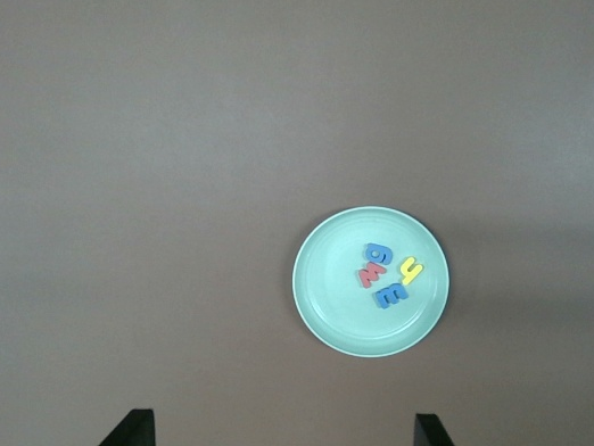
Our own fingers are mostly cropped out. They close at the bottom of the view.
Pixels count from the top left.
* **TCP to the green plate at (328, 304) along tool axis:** 0.44 m
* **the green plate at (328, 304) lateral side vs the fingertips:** Right
